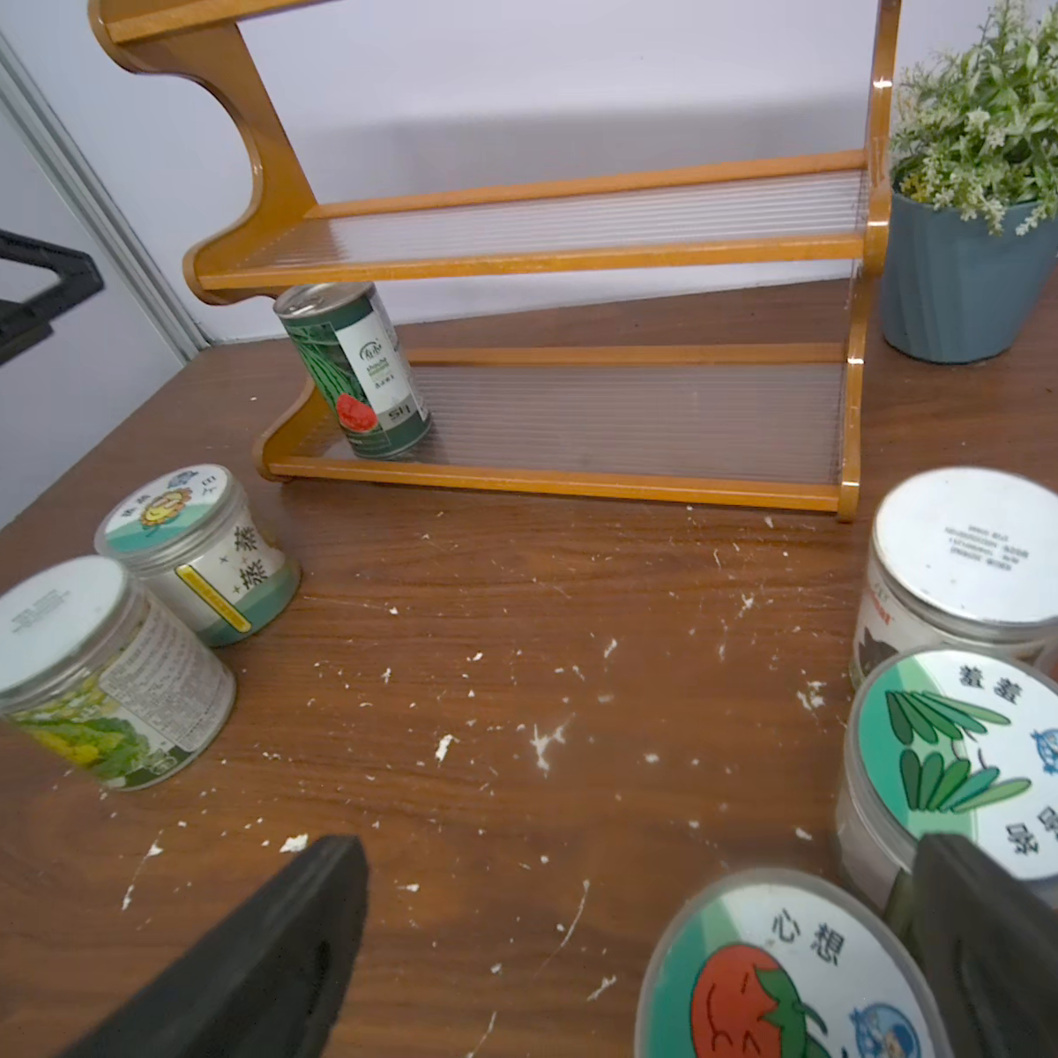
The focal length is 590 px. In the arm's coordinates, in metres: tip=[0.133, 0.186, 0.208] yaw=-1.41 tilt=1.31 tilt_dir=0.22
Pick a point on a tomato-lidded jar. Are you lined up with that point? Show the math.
Tomato-lidded jar: at (776, 973)
Spot straight below the gripper: (700, 1032)
Offset right in the image ~ 0.024 m
Offset up in the image ~ 0.012 m
Image right, in the arm's axes = (cos(yaw), sin(yaw)) = (cos(-1.41), sin(-1.41)) = (0.160, -0.987)
Image up, in the arm's axes = (-sin(yaw), cos(yaw)) = (0.987, 0.160)
Move = offset right * image right + offset up * image up = 0.024 * (0.160, -0.987) + 0.012 * (0.987, 0.160) = (0.016, -0.022) m
Target = tip + move = (0.133, 0.186) + (0.016, -0.022) = (0.149, 0.164) m
Length of the move = sqrt(0.016**2 + (-0.022)**2) = 0.027 m
Lined up (within 0.02 m)? 0.027 >= 0.02, so no
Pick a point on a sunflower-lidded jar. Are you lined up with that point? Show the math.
Sunflower-lidded jar: at (198, 556)
Spot straight below the gripper: (700, 1032)
Offset right in the image ~ -0.290 m
Offset up in the image ~ 0.226 m
Image right, in the arm's axes = (cos(yaw), sin(yaw)) = (cos(-1.41), sin(-1.41)) = (0.160, -0.987)
Image up, in the arm's axes = (-sin(yaw), cos(yaw)) = (0.987, 0.160)
Move = offset right * image right + offset up * image up = -0.290 * (0.160, -0.987) + 0.226 * (0.987, 0.160) = (0.177, 0.322) m
Target = tip + move = (0.133, 0.186) + (0.177, 0.322) = (0.310, 0.508) m
Length of the move = sqrt(0.177**2 + 0.322**2) = 0.367 m
Lined up (within 0.02 m)? 0.367 >= 0.02, so no
